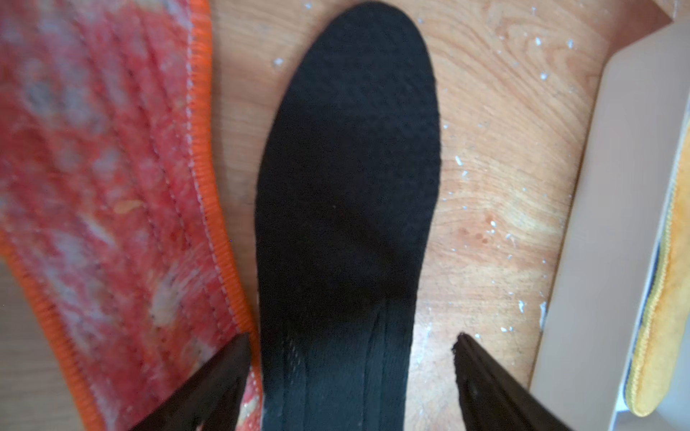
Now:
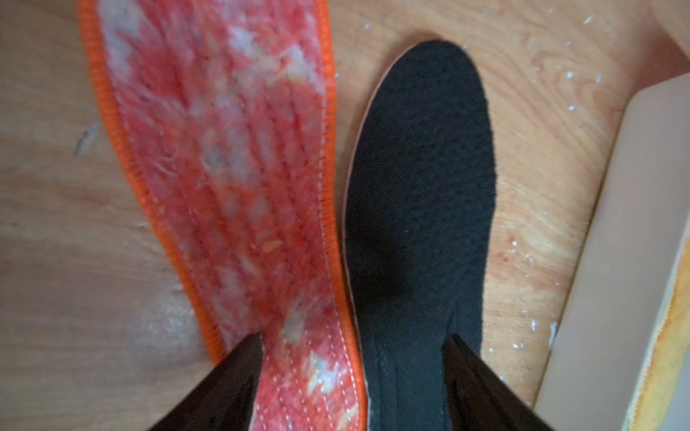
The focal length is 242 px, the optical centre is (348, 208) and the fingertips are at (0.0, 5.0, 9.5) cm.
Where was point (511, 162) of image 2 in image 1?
[481, 138]
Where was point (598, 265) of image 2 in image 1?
[585, 241]
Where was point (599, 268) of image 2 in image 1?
[584, 242]
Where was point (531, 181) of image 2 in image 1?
[505, 157]
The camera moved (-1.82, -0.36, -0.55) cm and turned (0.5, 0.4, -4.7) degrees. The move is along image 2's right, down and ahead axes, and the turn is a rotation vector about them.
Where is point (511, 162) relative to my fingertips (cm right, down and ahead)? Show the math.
Same point in image 1: (481, 138)
Lens distortion: small
With the camera's turn undone = (481, 138) rotated by (-0.5, -0.4, 4.7) degrees = (484, 152)
Parallax in x = 484 - 511 = -27 px
Pixels from centre = 484 - 348 = 136 px
Depth = (focal length · move right - pixels from centre · move ahead) / parallax = (242 · (-1.82) - 136 · (-0.55)) / (-27) = (-440.44 - (-74.8)) / (-27) = -365.64 / (-27) = 13.5 cm
Right of the camera ≈ 9.1 cm
Down from the camera ≈ -2.4 cm
Offset = (right, down, depth) - fingertips = (9.1, -2.4, 13.5) - (0.0, 5.0, 9.5) = (9.1, -7.4, 4.0) cm
Between the fingers? no
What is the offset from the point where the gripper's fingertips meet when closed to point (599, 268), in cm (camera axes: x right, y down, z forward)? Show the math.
Same point in image 1: (584, 242)
Lens distortion: small
With the camera's turn undone = (584, 242) rotated by (-0.5, -0.4, 4.7) degrees = (577, 263)
Parallax in x = 577 - 599 = -22 px
Pixels from centre = 577 - 348 = 229 px
Depth = (focal length · move right - pixels from centre · move ahead) / parallax = (242 · (-1.82) - 229 · (-0.55)) / (-22) = (-440.44 - (-125.95)) / (-22) = -314.49 / (-22) = 14.3 cm
Right of the camera ≈ 14.9 cm
Down from the camera ≈ 3.4 cm
Offset = (right, down, depth) - fingertips = (14.9, 3.4, 14.3) - (0.0, 5.0, 9.5) = (14.9, -1.6, 4.8) cm
Between the fingers? no
